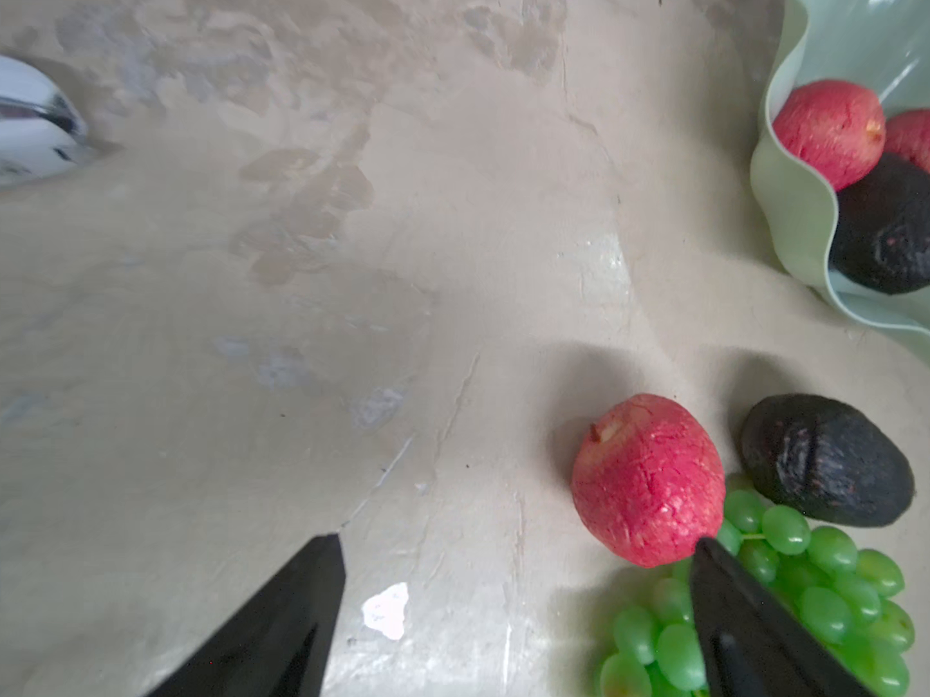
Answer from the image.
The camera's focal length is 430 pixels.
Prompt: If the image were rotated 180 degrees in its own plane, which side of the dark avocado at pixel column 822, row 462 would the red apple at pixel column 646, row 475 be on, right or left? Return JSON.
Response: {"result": "right"}

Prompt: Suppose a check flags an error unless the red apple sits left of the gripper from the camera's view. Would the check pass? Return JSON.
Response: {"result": "no"}

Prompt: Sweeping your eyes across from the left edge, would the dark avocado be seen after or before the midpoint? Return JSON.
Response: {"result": "after"}

